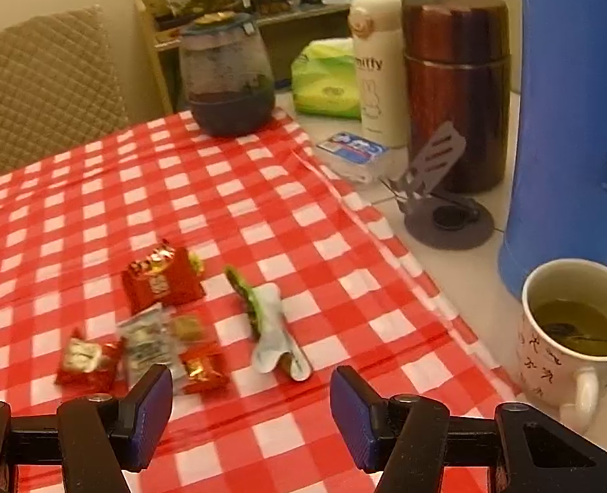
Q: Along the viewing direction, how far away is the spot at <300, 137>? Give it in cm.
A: Roughly 65.1 cm
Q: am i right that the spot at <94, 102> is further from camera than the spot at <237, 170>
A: Yes
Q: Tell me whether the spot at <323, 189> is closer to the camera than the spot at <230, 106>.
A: Yes
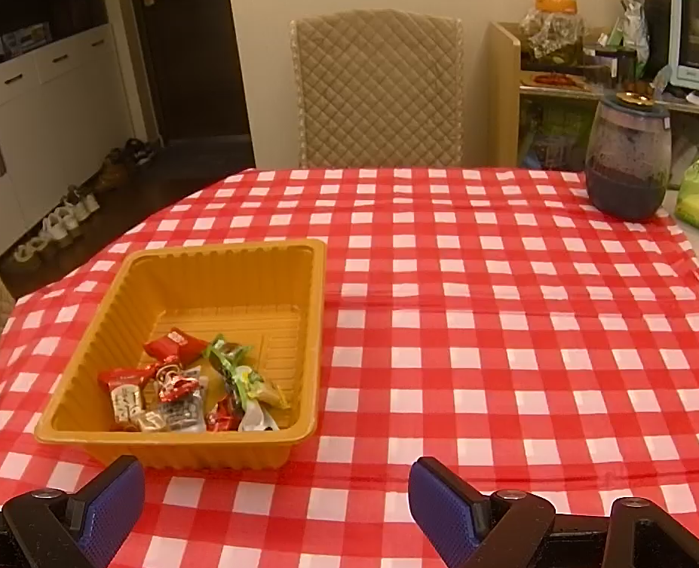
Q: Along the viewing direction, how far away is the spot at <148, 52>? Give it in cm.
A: Roughly 319.4 cm
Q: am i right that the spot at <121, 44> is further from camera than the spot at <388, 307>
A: Yes
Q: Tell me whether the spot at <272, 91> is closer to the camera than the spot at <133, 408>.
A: No
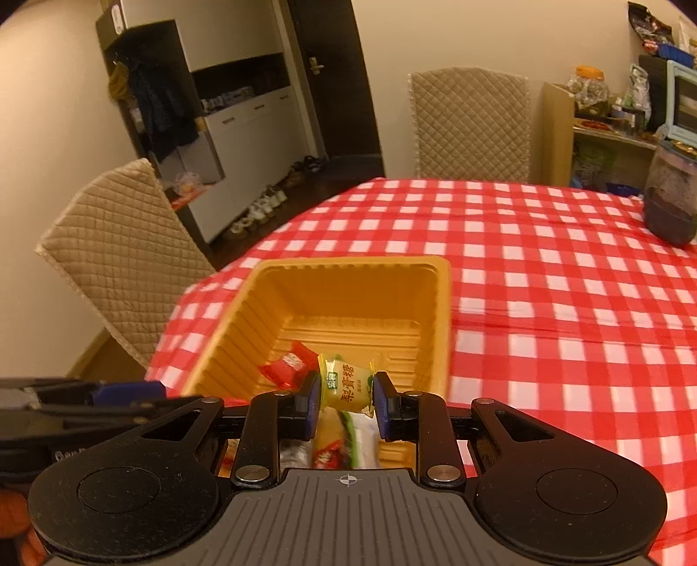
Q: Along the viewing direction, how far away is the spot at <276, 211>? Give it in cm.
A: Roughly 247.7 cm
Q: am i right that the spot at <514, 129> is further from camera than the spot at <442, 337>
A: Yes
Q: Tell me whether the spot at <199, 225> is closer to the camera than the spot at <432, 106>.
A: No
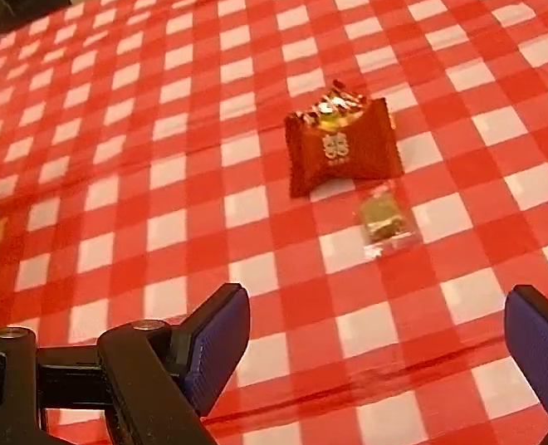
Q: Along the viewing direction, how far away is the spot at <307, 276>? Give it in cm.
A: Roughly 34.3 cm
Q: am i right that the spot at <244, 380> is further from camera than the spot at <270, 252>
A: No
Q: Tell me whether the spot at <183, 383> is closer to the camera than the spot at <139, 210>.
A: Yes
